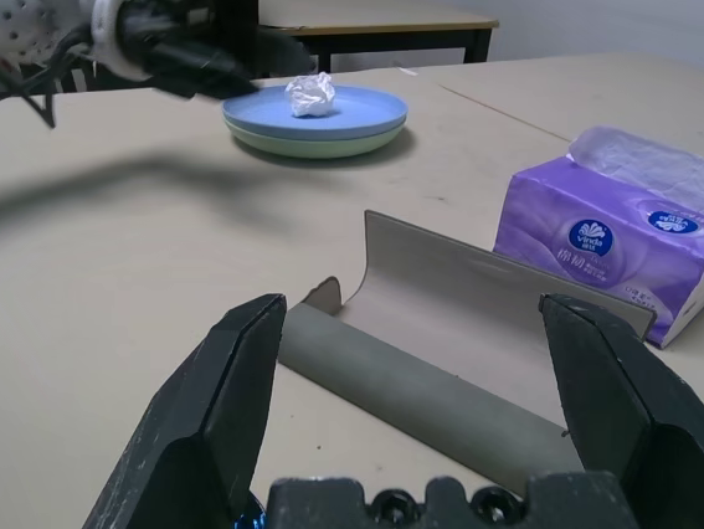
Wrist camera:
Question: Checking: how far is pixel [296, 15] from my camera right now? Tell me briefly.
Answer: The distance from the camera to pixel [296, 15] is 1.309 m.

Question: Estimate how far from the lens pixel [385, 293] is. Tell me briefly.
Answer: Pixel [385, 293] sits 0.290 m from the camera.

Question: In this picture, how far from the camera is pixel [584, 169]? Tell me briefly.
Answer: Pixel [584, 169] has a depth from the camera of 0.309 m.

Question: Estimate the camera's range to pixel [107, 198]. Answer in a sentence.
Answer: From the viewpoint of this photo, pixel [107, 198] is 0.389 m away.

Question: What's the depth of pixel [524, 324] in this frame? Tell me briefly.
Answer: The camera sees pixel [524, 324] at a depth of 0.251 m.

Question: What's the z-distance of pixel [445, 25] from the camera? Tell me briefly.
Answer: The picture puts pixel [445, 25] at a depth of 1.356 m.

